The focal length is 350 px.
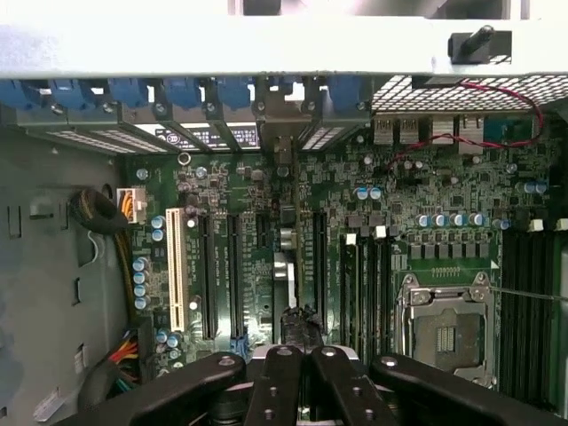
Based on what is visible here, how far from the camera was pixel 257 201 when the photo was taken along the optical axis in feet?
0.828

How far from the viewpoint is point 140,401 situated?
0.080 meters

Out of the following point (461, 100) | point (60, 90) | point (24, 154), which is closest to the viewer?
point (60, 90)

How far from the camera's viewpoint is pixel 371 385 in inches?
3.41

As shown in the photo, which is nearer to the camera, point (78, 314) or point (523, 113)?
point (78, 314)

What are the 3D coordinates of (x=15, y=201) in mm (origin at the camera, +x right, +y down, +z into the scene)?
(-115, -7, 149)

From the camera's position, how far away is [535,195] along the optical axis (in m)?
0.260

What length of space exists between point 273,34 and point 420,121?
0.555ft

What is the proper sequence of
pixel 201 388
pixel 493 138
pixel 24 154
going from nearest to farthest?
pixel 201 388
pixel 24 154
pixel 493 138

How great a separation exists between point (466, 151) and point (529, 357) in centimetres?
17.1

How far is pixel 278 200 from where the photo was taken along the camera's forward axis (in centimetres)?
25.3

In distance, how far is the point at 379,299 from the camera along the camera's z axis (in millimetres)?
259

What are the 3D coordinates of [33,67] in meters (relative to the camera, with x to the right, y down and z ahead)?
(-0.071, -0.042, 0.098)

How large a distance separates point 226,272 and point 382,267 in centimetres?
11.4

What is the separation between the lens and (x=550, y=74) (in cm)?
10.6

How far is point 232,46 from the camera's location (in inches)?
3.91

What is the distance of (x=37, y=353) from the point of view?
160 millimetres

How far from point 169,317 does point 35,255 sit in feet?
0.363

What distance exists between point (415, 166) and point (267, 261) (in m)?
0.125

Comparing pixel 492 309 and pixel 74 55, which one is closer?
pixel 74 55

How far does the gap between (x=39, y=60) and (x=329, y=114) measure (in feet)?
0.324

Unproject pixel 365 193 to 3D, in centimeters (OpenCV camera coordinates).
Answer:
(5.8, -1.7, 24.8)

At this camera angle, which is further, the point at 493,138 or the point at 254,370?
the point at 493,138
